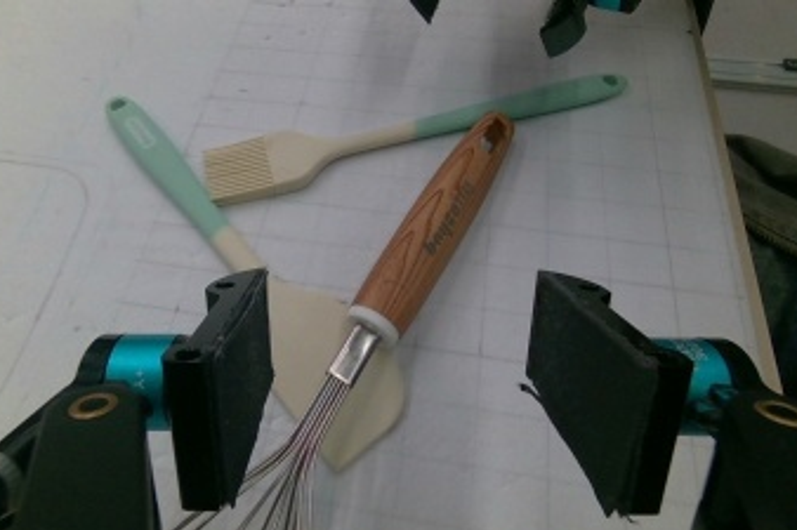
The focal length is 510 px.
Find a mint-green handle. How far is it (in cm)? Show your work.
Position in the image: (145, 140)
Opposite edges: (151, 177), (181, 153)
Apparent span = √((181 − 151)² + (177 − 153)²) = 38 px
Physical span ≈ 1.7 cm
Distance from the camera = focal length × physical span ÷ apparent span = 510 × 1.7 ÷ 38 = 22.8 cm
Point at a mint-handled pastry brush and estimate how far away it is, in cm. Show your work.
Position in the image: (265, 166)
Opposite edges: (205, 179), (626, 85)
Apparent span = √((626 − 205)² + (179 − 85)²) = 431 px
Physical span ≈ 20.2 cm
Distance from the camera = focal length × physical span ÷ apparent span = 510 × 20.2 ÷ 431 = 23.9 cm
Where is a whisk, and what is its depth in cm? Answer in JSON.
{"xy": [404, 274], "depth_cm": 18.0}
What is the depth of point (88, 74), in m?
0.272
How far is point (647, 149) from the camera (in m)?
0.230
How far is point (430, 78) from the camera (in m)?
0.257
